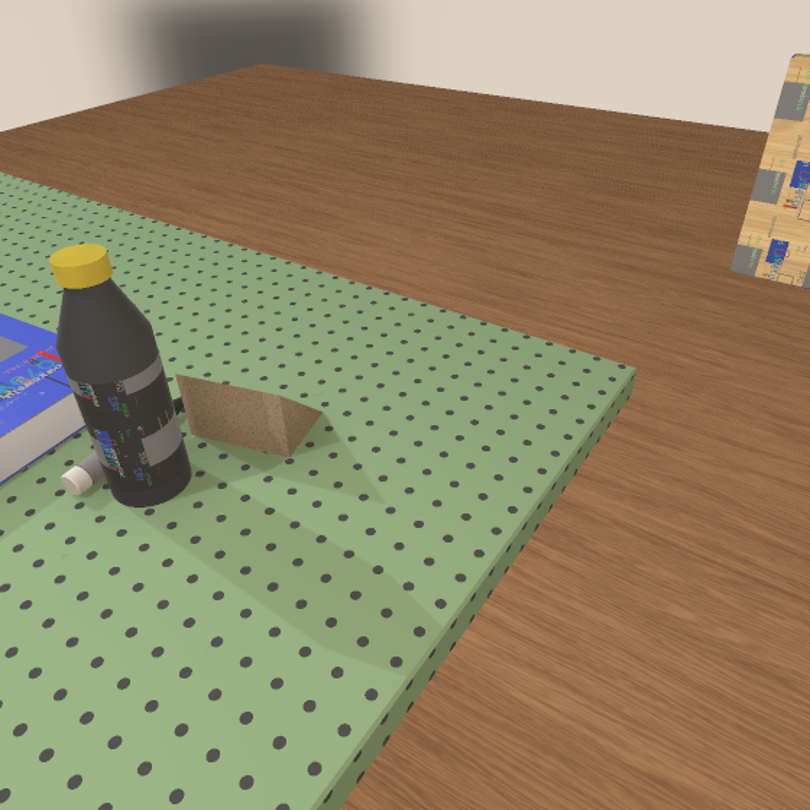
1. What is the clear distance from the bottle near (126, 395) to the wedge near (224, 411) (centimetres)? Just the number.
2.4
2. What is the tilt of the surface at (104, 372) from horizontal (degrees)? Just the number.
90
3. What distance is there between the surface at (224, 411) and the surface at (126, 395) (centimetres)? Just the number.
9.2
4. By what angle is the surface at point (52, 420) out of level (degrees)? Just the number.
90
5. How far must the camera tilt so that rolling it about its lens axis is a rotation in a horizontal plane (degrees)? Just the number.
53
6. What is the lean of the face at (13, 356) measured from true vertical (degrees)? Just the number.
90
